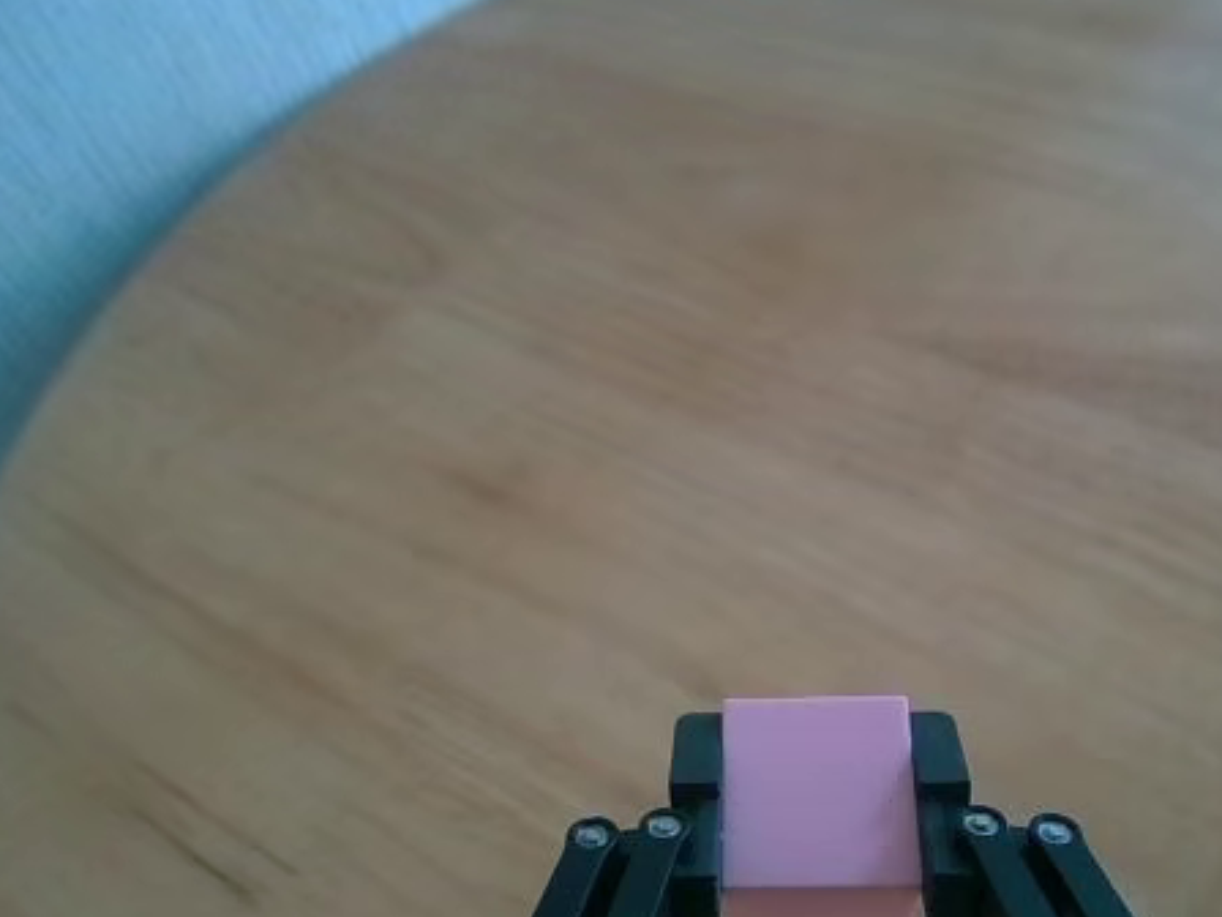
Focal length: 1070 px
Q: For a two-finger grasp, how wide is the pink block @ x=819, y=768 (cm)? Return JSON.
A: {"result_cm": 2.8}
